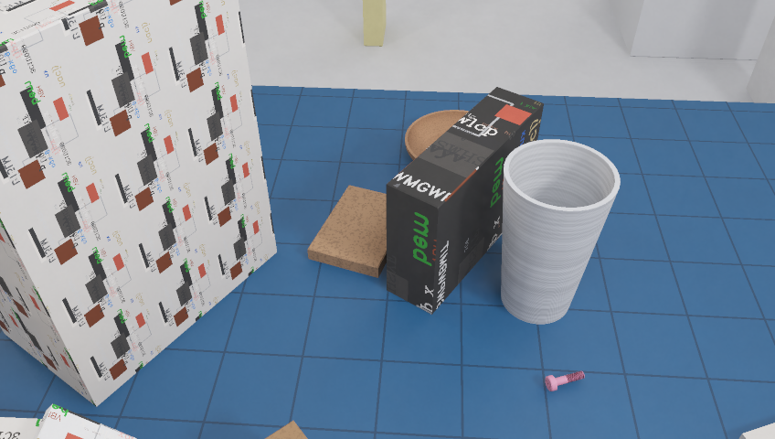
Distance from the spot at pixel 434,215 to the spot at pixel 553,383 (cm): 12.7 cm
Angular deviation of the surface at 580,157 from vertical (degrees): 5 degrees
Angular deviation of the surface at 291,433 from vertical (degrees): 90 degrees
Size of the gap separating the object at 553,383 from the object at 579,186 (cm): 4.3 cm
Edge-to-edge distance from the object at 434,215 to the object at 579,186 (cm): 1.7 cm
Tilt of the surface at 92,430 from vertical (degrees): 49 degrees
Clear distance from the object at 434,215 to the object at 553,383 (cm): 8.7 cm
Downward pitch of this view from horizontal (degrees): 42 degrees
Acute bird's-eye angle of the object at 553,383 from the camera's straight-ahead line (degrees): 73 degrees
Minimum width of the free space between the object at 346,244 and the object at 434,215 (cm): 1.2 cm
